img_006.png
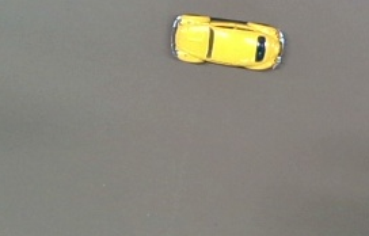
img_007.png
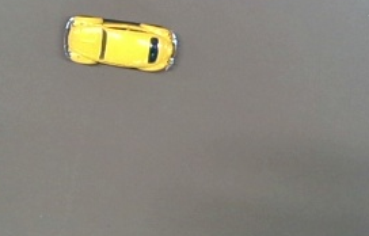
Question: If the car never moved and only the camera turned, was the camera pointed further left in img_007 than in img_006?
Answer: no

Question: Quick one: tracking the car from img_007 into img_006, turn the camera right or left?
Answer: right

